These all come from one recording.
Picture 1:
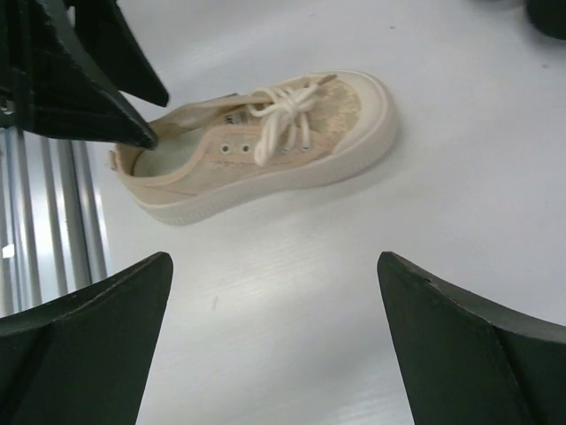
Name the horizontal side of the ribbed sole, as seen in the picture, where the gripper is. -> left
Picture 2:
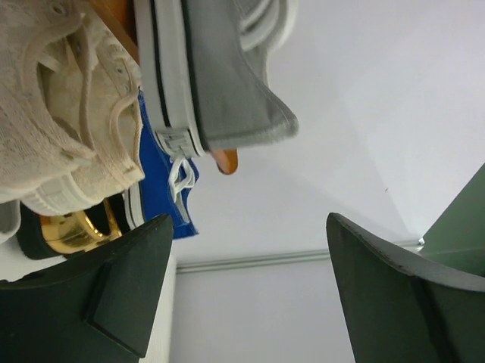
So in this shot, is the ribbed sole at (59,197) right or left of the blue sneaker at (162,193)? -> left
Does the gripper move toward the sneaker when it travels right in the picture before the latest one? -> Yep.
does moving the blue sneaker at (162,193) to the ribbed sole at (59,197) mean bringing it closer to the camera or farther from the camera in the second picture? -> closer
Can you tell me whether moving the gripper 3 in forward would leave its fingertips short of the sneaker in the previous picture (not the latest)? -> Yep.
